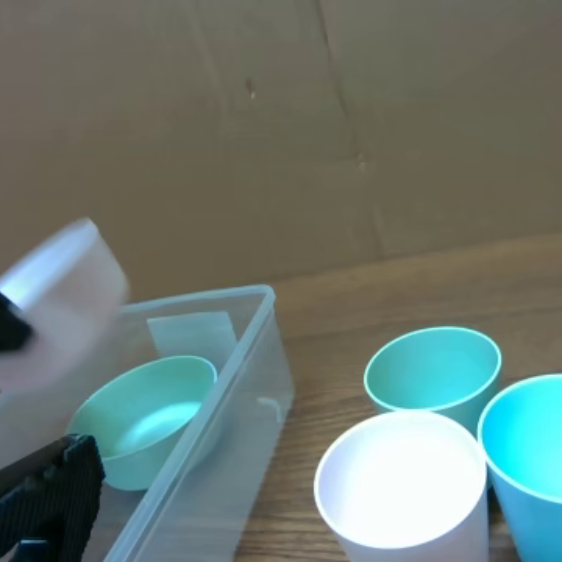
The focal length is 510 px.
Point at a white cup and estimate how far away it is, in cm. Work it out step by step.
Pixel: (403, 470)
Edge pixels: (314, 486), (484, 486)
Size in the image = 484 − 314 = 170 px
Real size ≈ 7.4 cm
Distance = focal length × real size ÷ size in the image = 510 × 7.4 ÷ 170 = 22.2 cm
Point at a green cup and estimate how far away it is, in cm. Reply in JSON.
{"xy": [434, 369], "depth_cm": 32.6}
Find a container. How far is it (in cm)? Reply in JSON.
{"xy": [177, 522], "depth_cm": 24.9}
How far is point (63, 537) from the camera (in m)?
0.08
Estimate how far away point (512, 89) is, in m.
0.53
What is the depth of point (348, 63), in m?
0.55
